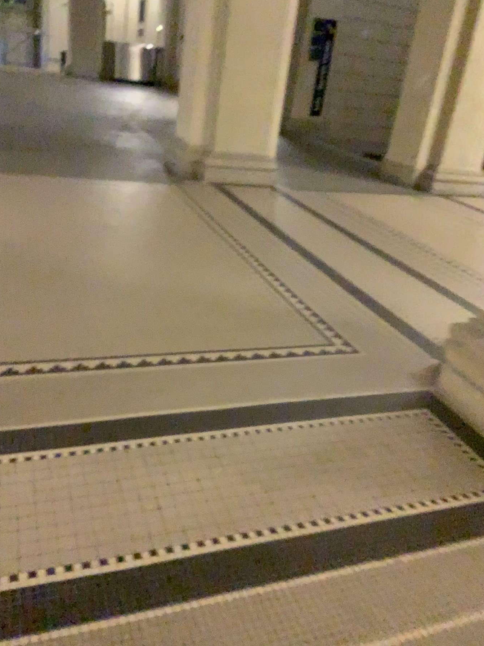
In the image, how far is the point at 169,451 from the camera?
177 centimetres

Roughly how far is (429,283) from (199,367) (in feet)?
6.30

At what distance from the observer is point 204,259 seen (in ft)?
11.4

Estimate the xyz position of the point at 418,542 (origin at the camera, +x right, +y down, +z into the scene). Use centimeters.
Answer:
(47, 59, 155)

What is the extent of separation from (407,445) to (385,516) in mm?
389

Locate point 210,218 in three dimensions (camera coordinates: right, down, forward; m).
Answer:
(-0.24, -0.78, 4.32)

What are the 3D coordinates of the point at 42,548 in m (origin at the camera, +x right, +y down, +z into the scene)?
(-0.47, 0.53, 1.37)

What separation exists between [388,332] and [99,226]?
201cm

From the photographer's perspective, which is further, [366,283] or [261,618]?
[366,283]

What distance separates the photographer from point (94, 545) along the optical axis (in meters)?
1.40

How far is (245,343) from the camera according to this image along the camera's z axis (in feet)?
8.20

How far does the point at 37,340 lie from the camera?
89.7 inches

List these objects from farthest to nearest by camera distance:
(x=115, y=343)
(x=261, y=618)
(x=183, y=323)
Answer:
(x=183, y=323) → (x=115, y=343) → (x=261, y=618)

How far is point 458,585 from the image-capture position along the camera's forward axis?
1433 millimetres

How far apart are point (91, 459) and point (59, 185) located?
3.42 metres

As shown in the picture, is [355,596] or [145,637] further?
[355,596]

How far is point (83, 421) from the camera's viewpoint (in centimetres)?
184

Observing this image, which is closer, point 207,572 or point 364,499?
point 207,572

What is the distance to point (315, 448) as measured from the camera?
189 centimetres

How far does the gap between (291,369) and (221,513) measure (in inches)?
34.6

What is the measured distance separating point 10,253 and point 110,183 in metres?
1.94

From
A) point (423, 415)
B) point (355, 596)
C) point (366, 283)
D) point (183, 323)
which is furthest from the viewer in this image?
point (366, 283)

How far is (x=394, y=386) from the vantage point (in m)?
2.30
